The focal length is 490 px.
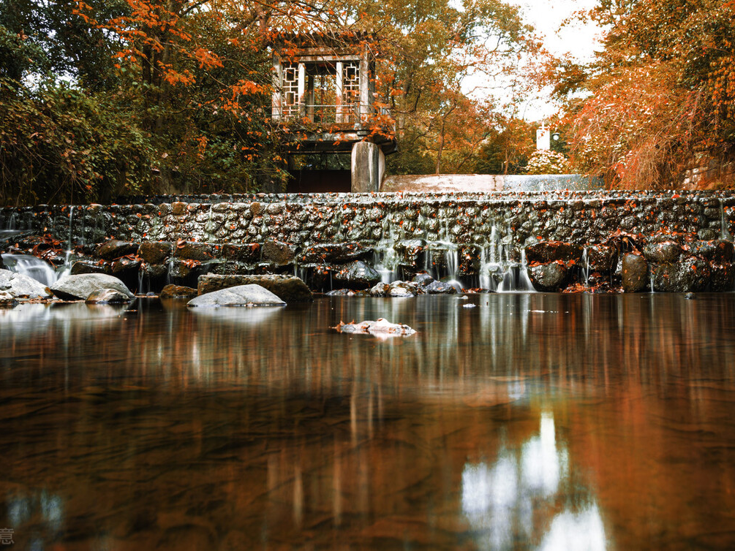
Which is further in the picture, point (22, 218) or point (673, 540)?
point (22, 218)

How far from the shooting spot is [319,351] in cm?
189

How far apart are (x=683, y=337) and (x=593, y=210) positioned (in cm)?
634

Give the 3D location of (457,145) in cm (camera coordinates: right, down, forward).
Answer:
(441, -638, 2400)

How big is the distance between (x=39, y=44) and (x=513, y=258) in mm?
12117

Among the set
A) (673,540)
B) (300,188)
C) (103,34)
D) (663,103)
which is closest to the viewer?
(673,540)

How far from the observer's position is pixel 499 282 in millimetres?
7531

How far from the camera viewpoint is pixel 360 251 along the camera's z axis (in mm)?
7864

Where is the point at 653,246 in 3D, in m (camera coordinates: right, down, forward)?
(4.20, -0.42, 7.14)

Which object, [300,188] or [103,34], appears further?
[300,188]

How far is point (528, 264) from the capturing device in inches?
298

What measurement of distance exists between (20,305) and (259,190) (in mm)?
11347

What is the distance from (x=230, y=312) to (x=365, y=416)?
2987mm

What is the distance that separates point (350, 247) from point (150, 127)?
7306 millimetres

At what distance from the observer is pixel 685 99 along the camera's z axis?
1009 cm

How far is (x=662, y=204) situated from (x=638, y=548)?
863 cm

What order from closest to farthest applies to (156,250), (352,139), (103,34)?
(156,250), (103,34), (352,139)

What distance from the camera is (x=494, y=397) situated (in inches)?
44.8

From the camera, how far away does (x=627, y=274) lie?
701 cm

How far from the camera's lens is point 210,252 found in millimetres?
7712

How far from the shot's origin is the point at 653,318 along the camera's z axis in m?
3.12

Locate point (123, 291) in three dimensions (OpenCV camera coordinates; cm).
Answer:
(-274, 18, 562)

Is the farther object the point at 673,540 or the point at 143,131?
the point at 143,131
